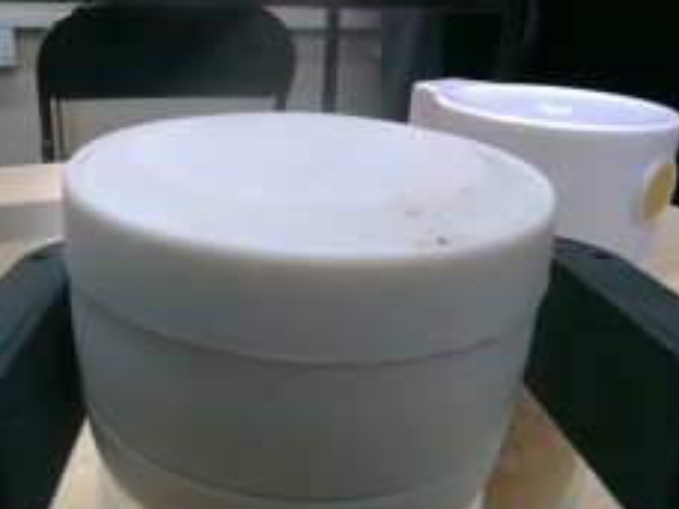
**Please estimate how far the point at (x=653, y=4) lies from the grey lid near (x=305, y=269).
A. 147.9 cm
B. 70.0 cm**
A.

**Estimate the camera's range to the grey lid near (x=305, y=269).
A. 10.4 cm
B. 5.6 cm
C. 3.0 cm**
B.

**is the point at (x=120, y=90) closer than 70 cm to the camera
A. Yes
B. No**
B.

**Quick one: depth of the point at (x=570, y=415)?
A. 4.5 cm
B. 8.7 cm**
B.

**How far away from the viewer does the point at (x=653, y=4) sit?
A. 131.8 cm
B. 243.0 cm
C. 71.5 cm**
A.

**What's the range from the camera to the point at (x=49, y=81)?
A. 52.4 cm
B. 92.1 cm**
B.

